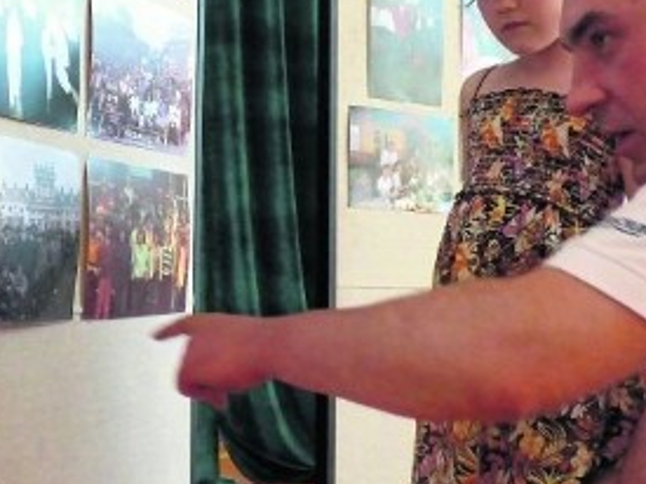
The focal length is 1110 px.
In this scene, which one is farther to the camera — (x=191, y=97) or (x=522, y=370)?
(x=191, y=97)

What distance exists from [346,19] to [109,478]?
97cm

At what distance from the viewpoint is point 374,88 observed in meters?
1.93

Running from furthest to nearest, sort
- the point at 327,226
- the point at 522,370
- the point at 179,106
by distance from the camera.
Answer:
the point at 327,226 > the point at 179,106 > the point at 522,370

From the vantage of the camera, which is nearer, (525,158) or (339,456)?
(525,158)

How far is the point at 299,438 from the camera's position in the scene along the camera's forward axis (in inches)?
107

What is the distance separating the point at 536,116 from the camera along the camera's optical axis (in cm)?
140

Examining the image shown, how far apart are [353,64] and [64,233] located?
929 millimetres

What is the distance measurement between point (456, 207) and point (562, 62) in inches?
8.9

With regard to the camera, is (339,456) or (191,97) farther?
(339,456)

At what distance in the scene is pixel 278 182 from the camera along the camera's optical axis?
2593 millimetres

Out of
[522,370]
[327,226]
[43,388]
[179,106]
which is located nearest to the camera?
[522,370]

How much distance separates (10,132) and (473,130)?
27.8 inches

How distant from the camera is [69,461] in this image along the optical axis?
1.11 m

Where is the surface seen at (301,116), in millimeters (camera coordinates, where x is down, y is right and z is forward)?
(-304, -52, 2679)

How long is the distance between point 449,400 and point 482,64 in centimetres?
142

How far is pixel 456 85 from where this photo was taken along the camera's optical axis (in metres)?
2.05

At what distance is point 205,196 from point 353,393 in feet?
5.75

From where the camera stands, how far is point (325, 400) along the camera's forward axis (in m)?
1.91

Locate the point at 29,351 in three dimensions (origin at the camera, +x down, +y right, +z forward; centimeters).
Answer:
(10, -28, 103)

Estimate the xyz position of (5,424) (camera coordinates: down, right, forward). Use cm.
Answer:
(17, -29, 100)

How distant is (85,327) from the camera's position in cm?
112

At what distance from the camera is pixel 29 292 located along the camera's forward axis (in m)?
1.02
